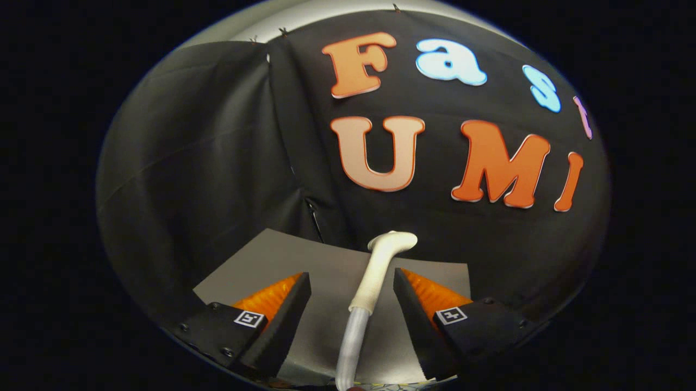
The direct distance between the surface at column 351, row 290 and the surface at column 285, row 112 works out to 0.87 m.
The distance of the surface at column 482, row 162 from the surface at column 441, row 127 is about 0.20 m.
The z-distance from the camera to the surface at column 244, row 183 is 0.63 m.
